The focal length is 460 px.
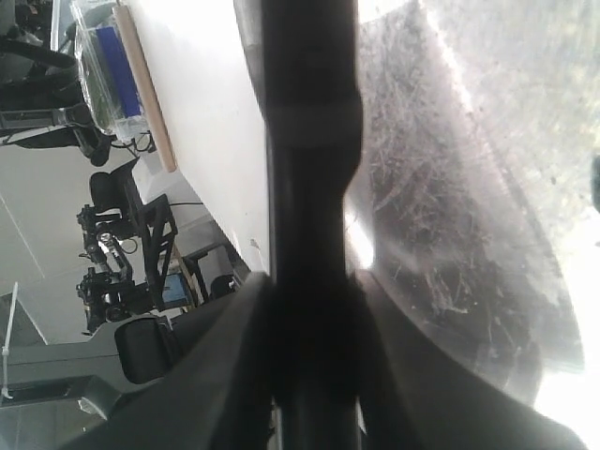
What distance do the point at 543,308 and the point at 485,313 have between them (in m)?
0.029

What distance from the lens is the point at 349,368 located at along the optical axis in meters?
0.109

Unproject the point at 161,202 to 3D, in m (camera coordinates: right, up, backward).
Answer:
(-0.570, 0.012, -1.920)

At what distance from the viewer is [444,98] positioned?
155 millimetres

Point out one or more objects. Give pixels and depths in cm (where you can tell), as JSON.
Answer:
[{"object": "plate", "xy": [450, 187], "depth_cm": 16.6}, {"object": "knife", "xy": [310, 141]}]

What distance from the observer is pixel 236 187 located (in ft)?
1.618

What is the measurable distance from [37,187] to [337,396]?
414.3 cm

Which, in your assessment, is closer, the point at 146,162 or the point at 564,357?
the point at 564,357

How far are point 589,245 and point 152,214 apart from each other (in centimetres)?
197.9

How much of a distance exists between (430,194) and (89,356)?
460mm

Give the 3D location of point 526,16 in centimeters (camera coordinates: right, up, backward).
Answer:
(5.8, 4.8, -11.8)

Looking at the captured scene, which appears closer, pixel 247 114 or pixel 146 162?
pixel 247 114

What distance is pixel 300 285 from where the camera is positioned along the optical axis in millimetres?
108

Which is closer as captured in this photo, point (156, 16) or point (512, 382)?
point (512, 382)

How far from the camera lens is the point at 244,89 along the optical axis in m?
0.359

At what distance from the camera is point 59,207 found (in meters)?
3.806

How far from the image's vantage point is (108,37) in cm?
84.0

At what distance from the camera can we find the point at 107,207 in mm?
2527
